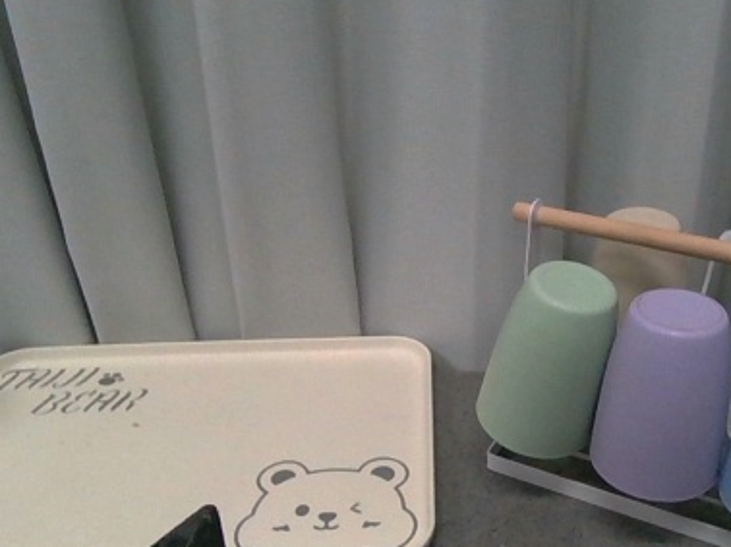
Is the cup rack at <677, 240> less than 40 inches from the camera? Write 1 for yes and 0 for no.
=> 1
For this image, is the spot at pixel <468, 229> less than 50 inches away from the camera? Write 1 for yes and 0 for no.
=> 1
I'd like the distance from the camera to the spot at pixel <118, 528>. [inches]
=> 20.1
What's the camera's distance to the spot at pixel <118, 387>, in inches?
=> 26.1
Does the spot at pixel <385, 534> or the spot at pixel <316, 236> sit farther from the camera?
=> spot at pixel <316, 236>
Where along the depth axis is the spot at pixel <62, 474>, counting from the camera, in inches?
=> 22.5
